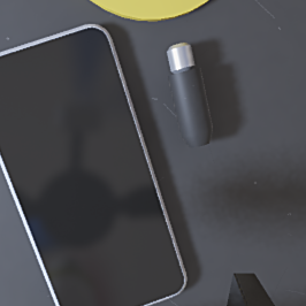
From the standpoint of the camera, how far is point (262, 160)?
222 millimetres

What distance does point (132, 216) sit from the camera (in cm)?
20.2

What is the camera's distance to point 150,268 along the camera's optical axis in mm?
206

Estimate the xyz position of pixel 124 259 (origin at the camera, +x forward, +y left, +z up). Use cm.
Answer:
(20.3, 1.6, -6.0)

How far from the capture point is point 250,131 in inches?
8.61

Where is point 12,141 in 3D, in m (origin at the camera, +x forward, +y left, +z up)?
(0.186, 0.073, 0.006)

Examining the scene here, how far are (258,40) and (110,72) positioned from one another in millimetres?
84

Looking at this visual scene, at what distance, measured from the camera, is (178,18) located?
0.21 meters

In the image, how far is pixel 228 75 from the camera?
213 mm

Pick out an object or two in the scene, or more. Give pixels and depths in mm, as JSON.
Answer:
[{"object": "phone", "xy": [79, 174], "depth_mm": 194}]

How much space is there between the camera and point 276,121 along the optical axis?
0.726 ft

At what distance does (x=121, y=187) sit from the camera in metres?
0.20
